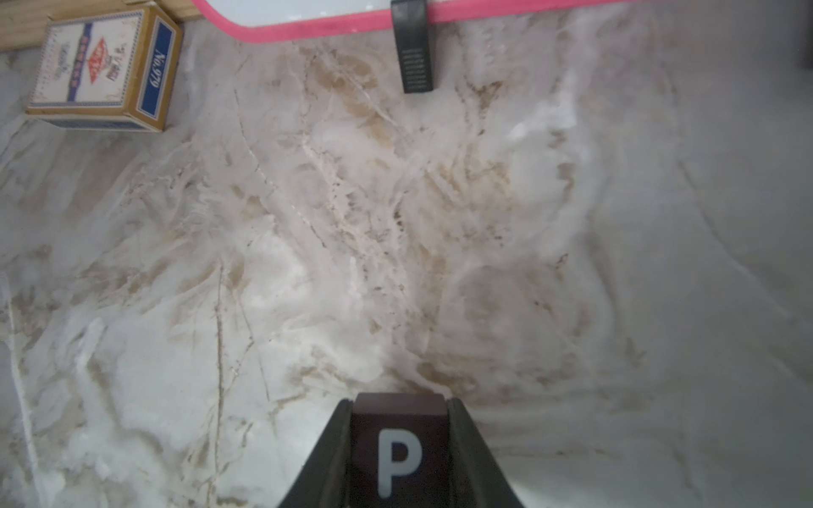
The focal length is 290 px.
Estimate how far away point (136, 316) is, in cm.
15.8
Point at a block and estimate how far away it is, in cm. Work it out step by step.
Pixel: (399, 424)
Endpoints: (351, 450), (449, 450)
Size in pixels = 449 − 351 = 98 px
Physical size ≈ 2.7 cm
Depth = focal length × physical size / size in pixels = 290 × 2.7 / 98 = 8.0 cm
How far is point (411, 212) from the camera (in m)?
0.124
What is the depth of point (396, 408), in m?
0.083
